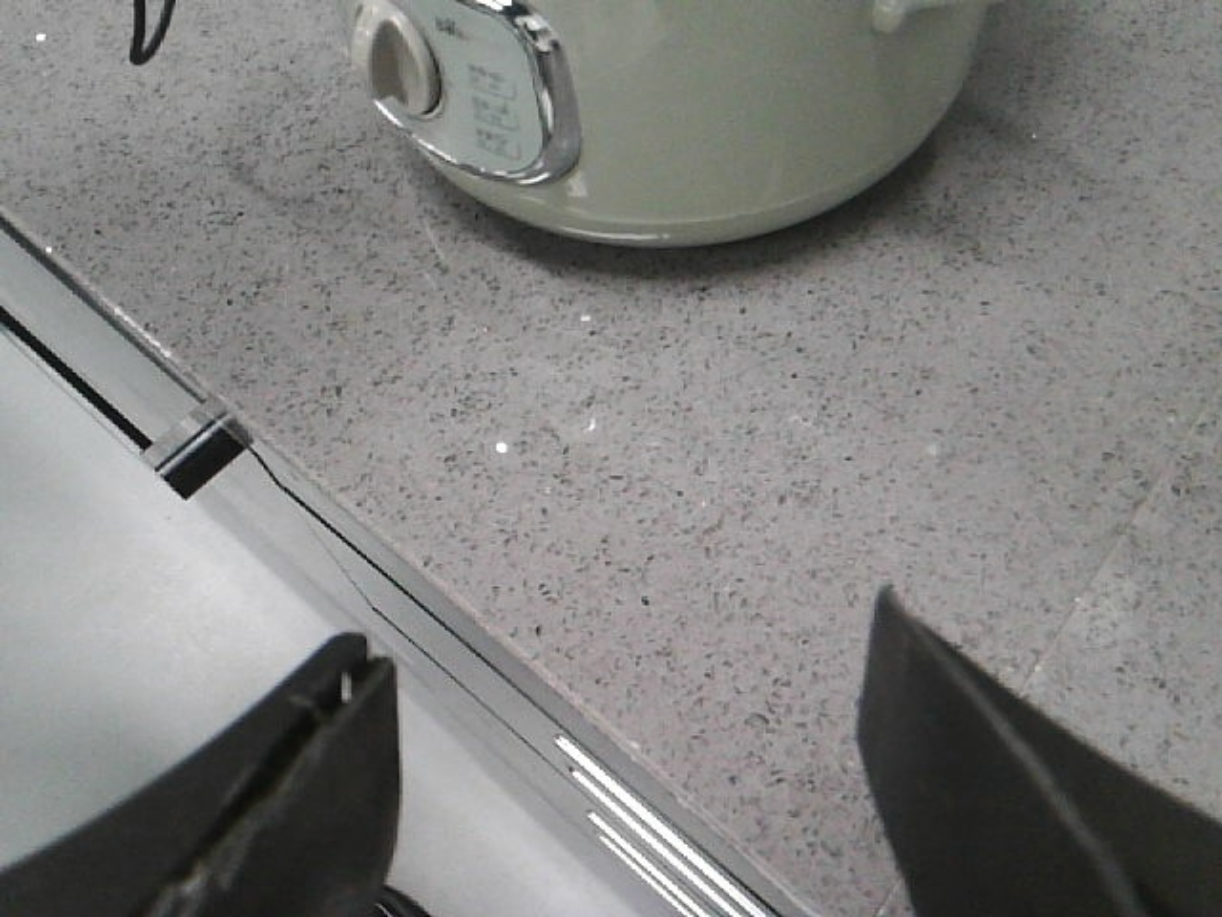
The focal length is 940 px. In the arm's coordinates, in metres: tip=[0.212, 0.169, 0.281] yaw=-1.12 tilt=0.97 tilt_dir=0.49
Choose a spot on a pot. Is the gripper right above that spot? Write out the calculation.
Pot: pixel (726, 115)
Spot straight below the gripper: (667, 913)
Gap right in the picture ≈ 0.031 m
Gap up in the picture ≈ 0.209 m
Picture right, in the arm's axes = (cos(yaw), sin(yaw)) = (cos(-1.12), sin(-1.12)) = (0.436, -0.900)
Picture up, in the arm's axes = (-sin(yaw), cos(yaw)) = (0.900, 0.436)
Move = gap right · picture right + gap up · picture up = 0.031 · (0.436, -0.900) + 0.209 · (0.900, 0.436) = (0.202, 0.063) m
Goal = tip + move = (0.212, 0.169) + (0.202, 0.063) = (0.414, 0.232) m
Distance to move = √(0.202² + 0.063²) = 0.212 m
Lined up (within 0.02 m)? 0.212 ≥ 0.02, so no
